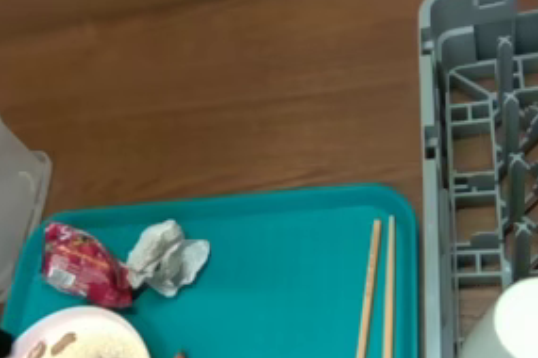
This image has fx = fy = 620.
The width across the red snack wrapper works out to 6 centimeters.
Straight-line distance, the red snack wrapper at x=84, y=270 to the teal tray at x=259, y=325: 19 centimeters.
The red snack wrapper sits 61 centimeters from the camera.
The teal tray is at a depth of 53 centimeters.
